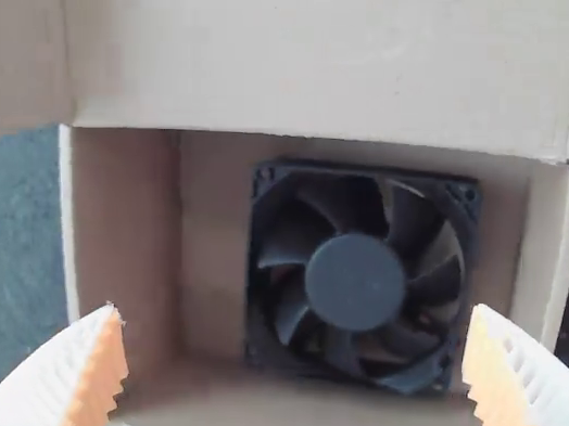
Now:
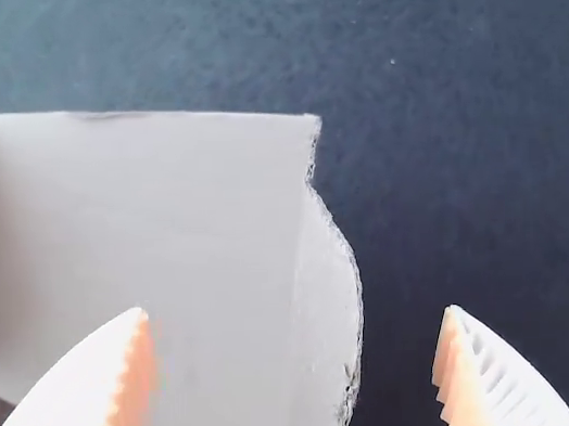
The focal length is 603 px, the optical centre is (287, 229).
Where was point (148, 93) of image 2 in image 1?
out of view
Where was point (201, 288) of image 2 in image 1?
out of view
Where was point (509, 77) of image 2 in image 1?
out of view
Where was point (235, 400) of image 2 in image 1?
[508, 37]
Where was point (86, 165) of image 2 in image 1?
out of view
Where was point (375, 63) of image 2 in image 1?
out of view
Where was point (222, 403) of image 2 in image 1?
[492, 43]
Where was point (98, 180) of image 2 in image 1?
out of view
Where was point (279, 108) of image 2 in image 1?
out of view
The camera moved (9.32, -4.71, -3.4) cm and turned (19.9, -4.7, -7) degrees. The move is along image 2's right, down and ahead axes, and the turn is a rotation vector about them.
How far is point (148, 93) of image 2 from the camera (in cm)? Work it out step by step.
In image 1: out of view, so can't triangulate
Depth: about 34.4 cm
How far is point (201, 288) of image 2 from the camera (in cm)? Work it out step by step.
In image 1: out of view, so can't triangulate
Depth: about 18.8 cm
